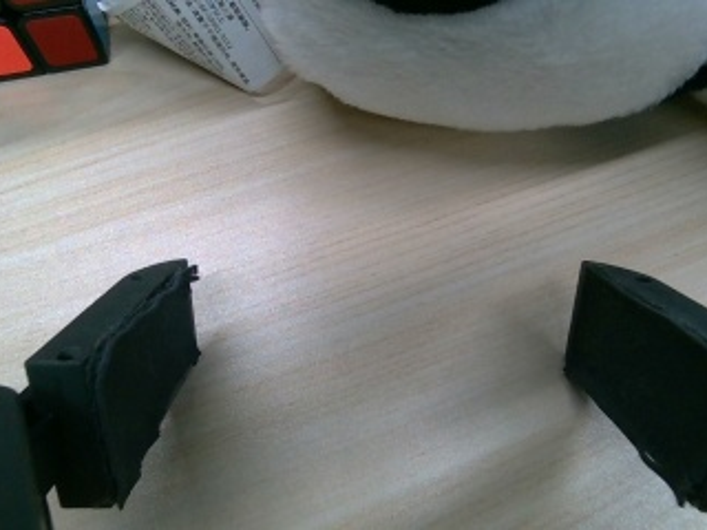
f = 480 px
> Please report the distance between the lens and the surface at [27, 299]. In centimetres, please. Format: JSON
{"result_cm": 11.0}
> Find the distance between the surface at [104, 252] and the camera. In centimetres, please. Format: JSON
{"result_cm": 11.6}
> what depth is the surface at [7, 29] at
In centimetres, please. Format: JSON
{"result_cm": 12.9}
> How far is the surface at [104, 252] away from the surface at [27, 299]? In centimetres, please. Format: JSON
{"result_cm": 2.0}
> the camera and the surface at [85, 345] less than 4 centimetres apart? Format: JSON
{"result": false}
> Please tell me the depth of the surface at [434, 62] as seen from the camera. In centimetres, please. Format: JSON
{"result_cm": 8.7}
